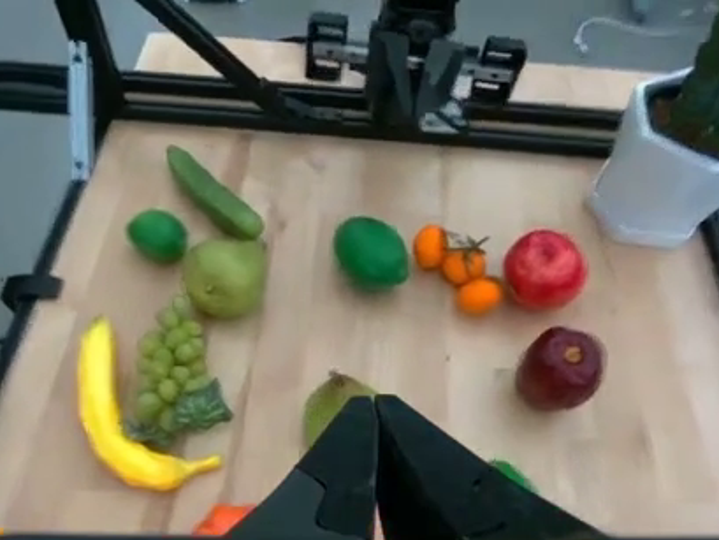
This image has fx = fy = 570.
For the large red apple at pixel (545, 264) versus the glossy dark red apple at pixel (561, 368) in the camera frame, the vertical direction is up.
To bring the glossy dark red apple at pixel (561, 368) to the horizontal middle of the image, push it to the left.
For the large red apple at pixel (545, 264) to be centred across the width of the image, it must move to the left.
